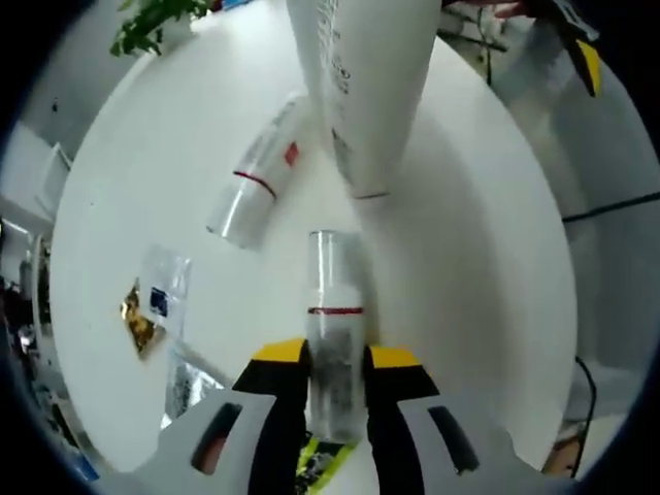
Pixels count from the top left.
Input: Depth to the white table at (484, 269), please.
Output: 12.7 cm.
Input: In this picture, how far from the camera is the spot at pixel (352, 396)?
Output: 8.9 cm.
Input: In this picture, how far from the camera is the spot at pixel (444, 387)?
Output: 11.3 cm.
Input: Depth of the tall white tube at (366, 83) from the viewer?
Output: 4.3 cm.
